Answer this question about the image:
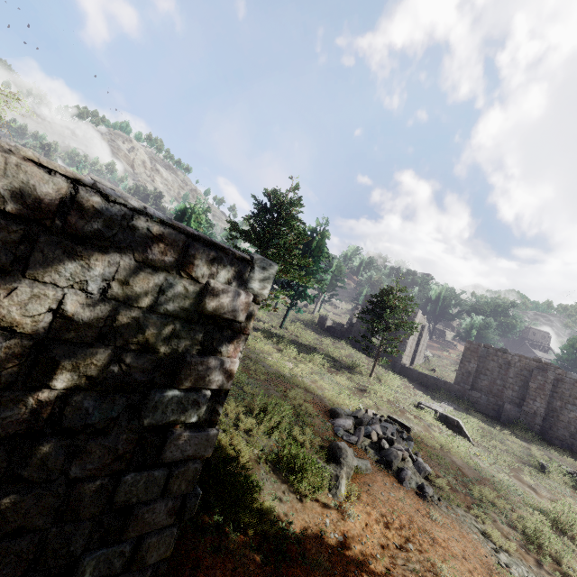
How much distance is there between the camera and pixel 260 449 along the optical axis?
7730mm

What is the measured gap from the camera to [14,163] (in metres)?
2.01

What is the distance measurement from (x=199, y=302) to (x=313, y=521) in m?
6.27

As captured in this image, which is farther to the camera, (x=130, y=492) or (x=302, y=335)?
(x=302, y=335)

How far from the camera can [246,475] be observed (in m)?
6.13

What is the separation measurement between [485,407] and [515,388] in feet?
9.31

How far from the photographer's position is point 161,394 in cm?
300

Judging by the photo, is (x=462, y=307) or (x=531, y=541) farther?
(x=462, y=307)

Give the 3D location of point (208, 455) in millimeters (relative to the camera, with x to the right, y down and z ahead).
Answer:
(-993, 2081, 3590)

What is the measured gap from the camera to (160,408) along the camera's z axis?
301 centimetres

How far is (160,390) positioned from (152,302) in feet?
3.12

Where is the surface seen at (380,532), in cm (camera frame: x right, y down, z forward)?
(220, 580, 686)

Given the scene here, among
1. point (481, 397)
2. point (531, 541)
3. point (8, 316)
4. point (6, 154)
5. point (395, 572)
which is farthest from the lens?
point (481, 397)

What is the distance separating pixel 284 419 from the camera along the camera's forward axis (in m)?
9.55

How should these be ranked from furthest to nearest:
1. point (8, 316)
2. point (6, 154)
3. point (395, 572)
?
point (395, 572) > point (8, 316) > point (6, 154)

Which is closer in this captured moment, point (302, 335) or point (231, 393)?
point (231, 393)

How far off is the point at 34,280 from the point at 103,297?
1.56 feet

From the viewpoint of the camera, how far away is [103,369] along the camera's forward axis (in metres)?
2.64

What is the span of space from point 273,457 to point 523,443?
22.1 meters

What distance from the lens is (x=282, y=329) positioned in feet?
92.3

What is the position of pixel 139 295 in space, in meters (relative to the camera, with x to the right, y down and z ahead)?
(-1.41, 0.06, 2.73)

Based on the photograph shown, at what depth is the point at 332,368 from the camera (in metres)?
20.3

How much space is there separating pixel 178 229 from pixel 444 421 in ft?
68.6
